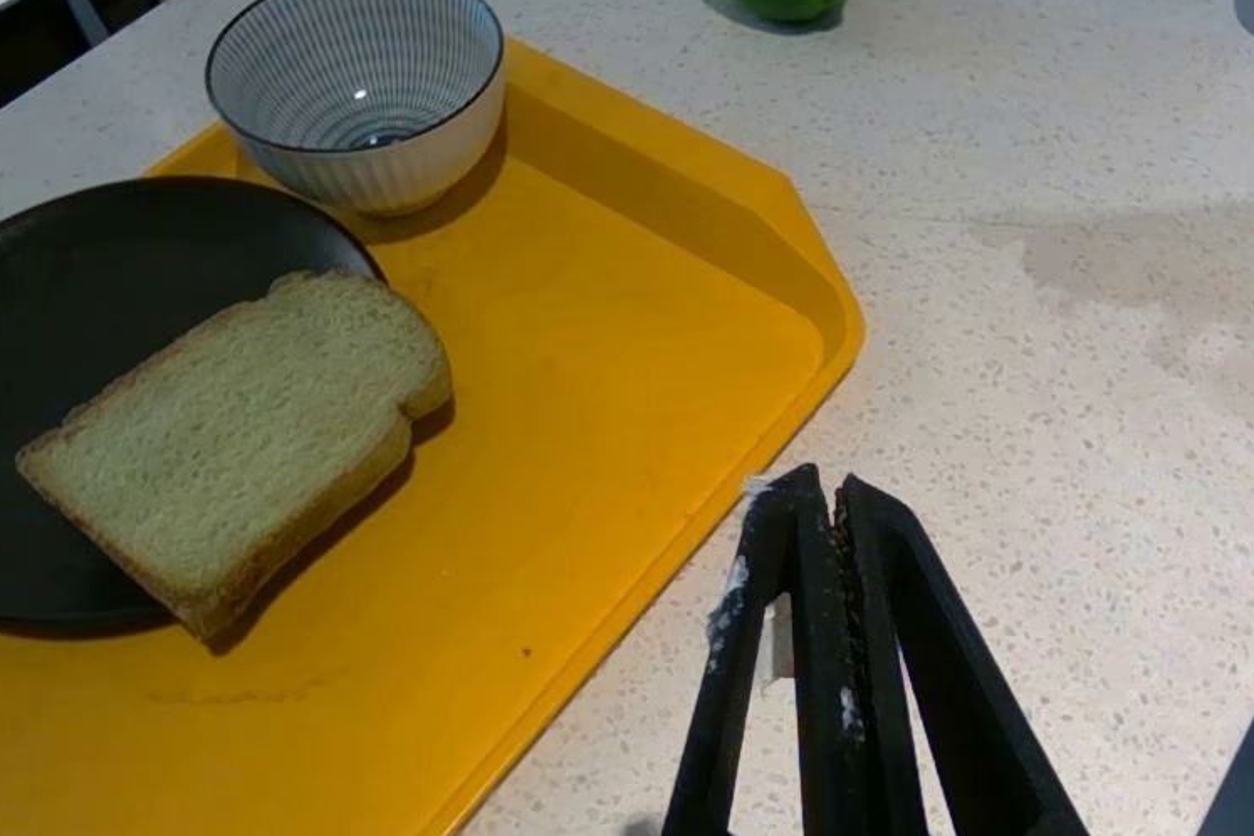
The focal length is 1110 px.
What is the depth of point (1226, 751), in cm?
35.9
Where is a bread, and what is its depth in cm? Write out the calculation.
Pixel: (209, 464)
Edges: (109, 553), (387, 287)
Size in the image = √((387 - 109)² + (553 - 287)²) = 385 px
True size ≈ 13.3 cm
Distance = focal length × true size / size in the image = 1110 × 13.3 / 385 = 38.3 cm
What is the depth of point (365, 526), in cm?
39.6
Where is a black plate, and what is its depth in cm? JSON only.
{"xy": [89, 279], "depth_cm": 43.6}
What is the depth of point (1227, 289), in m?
0.46
